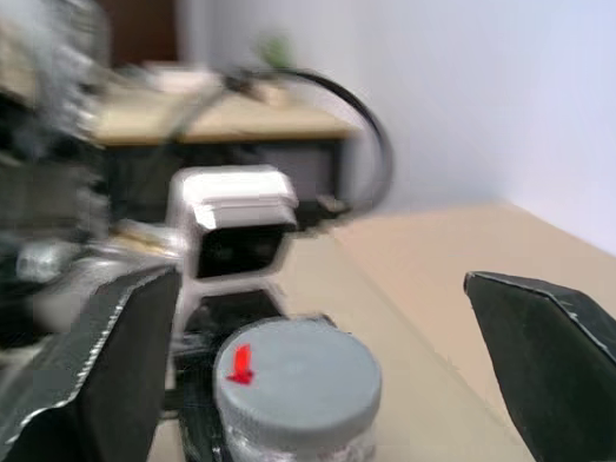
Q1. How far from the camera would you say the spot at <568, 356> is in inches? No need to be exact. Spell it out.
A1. three inches

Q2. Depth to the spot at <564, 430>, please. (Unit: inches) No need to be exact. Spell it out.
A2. three inches

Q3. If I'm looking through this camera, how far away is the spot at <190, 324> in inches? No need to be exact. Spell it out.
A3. eight inches

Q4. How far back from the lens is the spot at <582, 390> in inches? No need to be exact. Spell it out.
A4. three inches

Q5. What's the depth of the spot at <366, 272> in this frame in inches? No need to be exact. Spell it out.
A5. twenty-five inches

